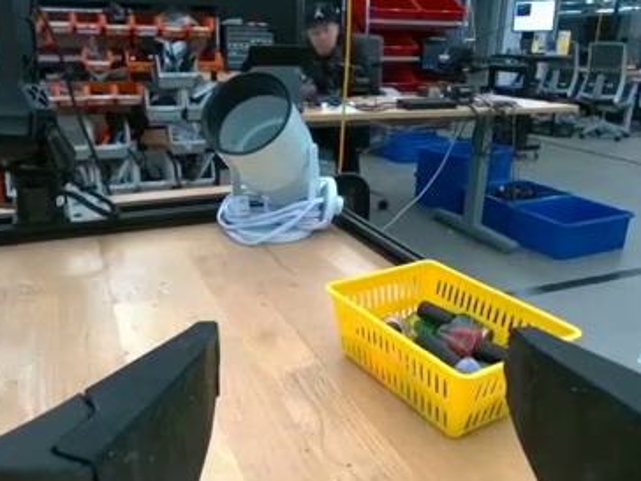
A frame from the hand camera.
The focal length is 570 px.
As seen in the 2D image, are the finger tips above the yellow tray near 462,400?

Yes.

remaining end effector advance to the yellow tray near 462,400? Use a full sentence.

Depth-wise, along the approach, the yellow tray near 462,400 lies in front of the fingers by 19.3 centimeters.

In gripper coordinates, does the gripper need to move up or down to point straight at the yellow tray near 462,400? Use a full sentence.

In the gripper's frame, the vertical direction toward the yellow tray near 462,400 is down.

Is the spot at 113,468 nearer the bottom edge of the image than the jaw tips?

Yes.

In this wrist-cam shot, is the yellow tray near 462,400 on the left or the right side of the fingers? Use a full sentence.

Relative to my fingers, the yellow tray near 462,400 is on my right.

